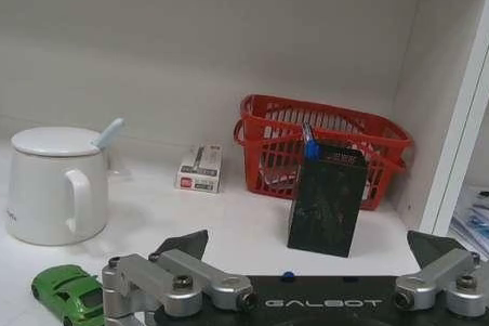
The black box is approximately seven centimetres in width.
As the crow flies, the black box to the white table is thirteen centimetres.
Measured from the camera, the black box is forty-five centimetres away.
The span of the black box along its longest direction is twelve centimetres.
